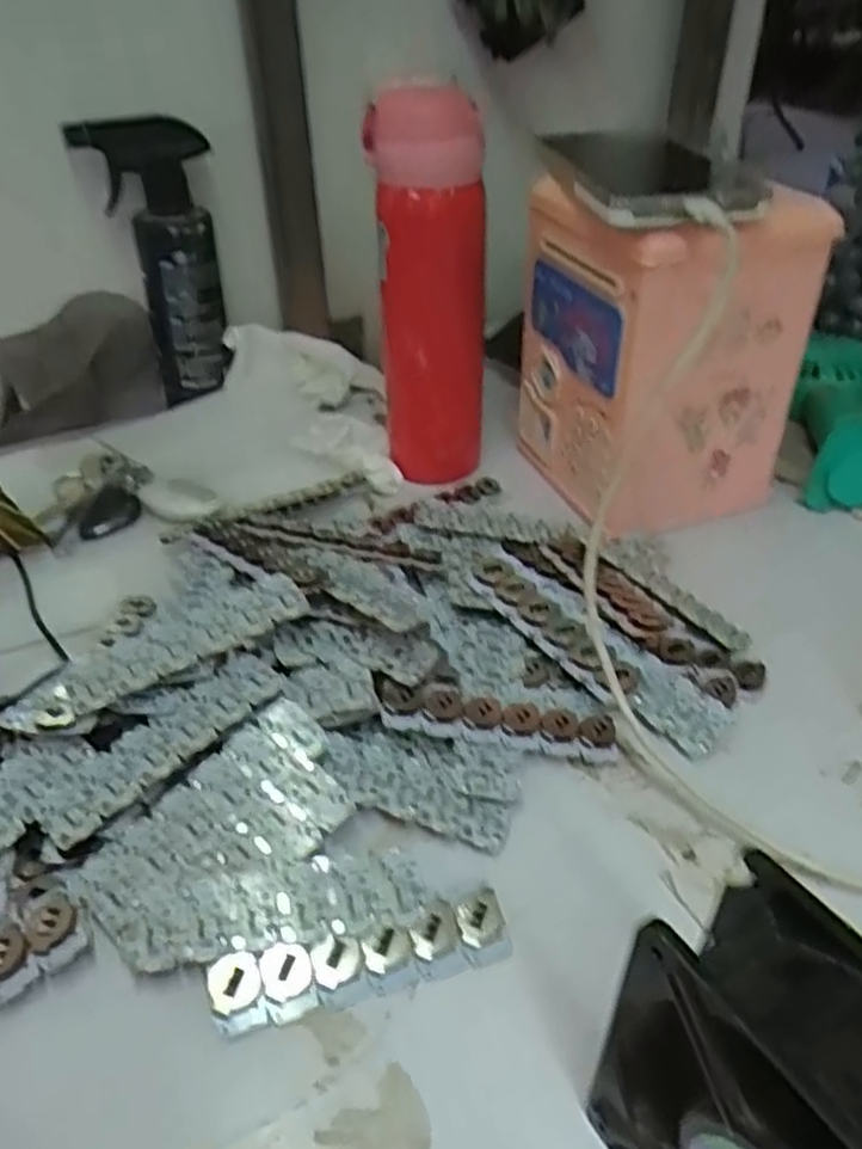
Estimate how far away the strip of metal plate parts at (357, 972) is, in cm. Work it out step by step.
Endpoints: (209, 1001), (506, 923)
Real size ≈ 11.1 cm
Apparent size = sqrt((506 - 209)^2 + (1001 - 923)^2) = 307 px
Focal length ≈ 840 px
Distance from the camera = focal length * real size / apparent size = 840 * 11.1 / 307 = 30.4 cm
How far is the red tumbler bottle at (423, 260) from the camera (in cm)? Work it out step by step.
Endpoints: (423, 84), (423, 484)
Real size ≈ 25.2 cm
Apparent size = 484 - 84 = 400 px
Distance from the camera = focal length * real size / apparent size = 840 * 25.2 / 400 = 52.9 cm
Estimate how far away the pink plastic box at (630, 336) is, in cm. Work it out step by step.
Endpoints: (820, 200), (583, 515)
Real size ≈ 23.6 cm
Apparent size = sqrt((820 - 583)^2 + (515 - 200)^2) = 394 px
Distance from the camera = focal length * real size / apparent size = 840 * 23.6 / 394 = 50.3 cm
